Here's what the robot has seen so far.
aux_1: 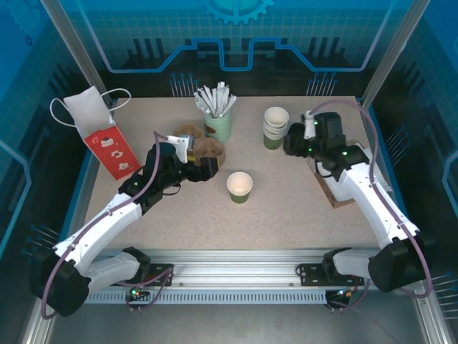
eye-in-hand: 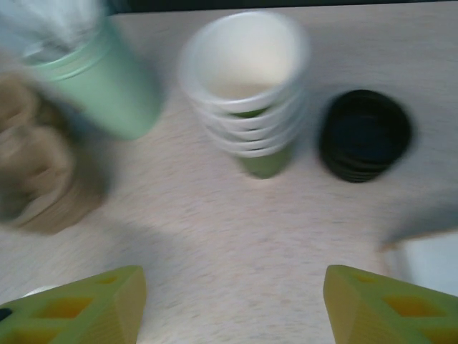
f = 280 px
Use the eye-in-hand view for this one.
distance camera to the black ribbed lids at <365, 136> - 29.9 cm
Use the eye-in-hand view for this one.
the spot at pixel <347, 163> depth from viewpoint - 28.1 cm
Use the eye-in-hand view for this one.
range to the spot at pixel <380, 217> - 30.7 cm
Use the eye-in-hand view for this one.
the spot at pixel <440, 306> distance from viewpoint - 6.4 cm
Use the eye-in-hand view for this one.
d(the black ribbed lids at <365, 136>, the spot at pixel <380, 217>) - 9.1 cm
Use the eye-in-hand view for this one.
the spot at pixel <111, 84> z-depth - 32.8 cm
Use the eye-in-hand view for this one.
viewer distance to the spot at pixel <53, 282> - 35.7 cm
